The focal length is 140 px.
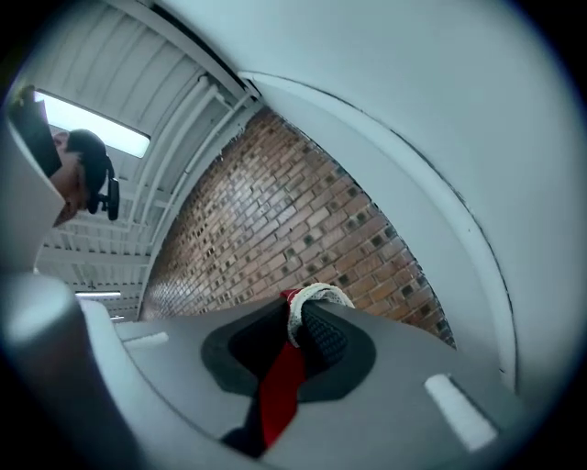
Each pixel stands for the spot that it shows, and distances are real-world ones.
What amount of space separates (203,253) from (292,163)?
3.205ft

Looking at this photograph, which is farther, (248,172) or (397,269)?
(248,172)

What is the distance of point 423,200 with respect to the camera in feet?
0.73

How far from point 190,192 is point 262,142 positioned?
100.4 centimetres

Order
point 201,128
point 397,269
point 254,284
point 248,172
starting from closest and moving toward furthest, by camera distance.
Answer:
1. point 397,269
2. point 254,284
3. point 248,172
4. point 201,128

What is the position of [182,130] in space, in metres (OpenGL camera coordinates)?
(-0.992, 0.880, -0.860)

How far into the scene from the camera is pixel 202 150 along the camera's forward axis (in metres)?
1.01

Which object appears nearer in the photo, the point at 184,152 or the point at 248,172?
the point at 248,172

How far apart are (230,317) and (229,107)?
4.664 feet

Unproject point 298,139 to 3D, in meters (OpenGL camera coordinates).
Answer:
(0.022, 0.552, -0.758)

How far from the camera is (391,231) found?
51.0cm

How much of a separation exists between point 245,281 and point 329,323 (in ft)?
2.74

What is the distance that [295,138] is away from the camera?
2.520ft

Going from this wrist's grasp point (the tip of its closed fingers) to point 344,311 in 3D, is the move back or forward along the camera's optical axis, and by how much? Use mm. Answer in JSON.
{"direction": "back", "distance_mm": 27}

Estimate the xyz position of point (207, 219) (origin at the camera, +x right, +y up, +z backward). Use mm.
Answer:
(-720, 91, -1039)

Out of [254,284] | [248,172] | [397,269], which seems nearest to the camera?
[397,269]

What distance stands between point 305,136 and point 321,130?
304 mm

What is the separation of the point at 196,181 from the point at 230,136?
22.79 inches

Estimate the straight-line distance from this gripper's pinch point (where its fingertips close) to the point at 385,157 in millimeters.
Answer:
333

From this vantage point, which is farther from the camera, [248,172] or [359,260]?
[248,172]

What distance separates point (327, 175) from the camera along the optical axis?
0.66 m

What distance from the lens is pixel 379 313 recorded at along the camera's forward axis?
483 millimetres

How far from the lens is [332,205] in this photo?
631 mm

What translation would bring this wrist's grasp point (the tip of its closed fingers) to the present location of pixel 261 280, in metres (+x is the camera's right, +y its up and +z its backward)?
(-0.178, -0.226, -0.640)

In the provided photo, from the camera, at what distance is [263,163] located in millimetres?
847

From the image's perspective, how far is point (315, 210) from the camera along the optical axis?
0.67 meters

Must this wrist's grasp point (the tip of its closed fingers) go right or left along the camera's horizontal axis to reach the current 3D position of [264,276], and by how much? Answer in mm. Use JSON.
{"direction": "left", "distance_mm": 161}
